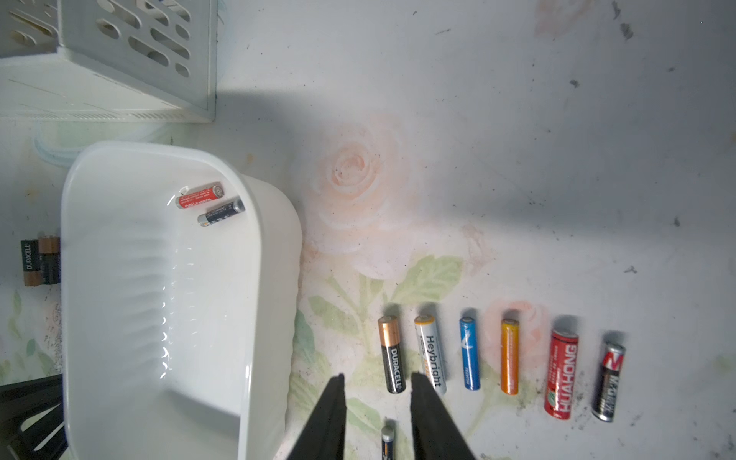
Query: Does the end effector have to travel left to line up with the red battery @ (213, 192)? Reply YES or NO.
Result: YES.
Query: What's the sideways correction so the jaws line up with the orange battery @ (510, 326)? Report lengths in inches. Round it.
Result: Best guess: 3 in right.
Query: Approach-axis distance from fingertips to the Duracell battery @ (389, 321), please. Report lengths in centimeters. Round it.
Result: Still 7 cm.
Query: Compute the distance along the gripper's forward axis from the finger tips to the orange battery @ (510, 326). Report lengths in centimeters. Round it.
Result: Something like 6 cm.
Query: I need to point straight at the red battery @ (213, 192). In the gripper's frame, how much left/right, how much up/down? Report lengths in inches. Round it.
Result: You'd move 5 in left and 1 in up.
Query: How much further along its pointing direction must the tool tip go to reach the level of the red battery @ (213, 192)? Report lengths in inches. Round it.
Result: Something like 6 in.
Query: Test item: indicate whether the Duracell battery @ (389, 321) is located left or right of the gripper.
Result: Right, as far as I can tell.
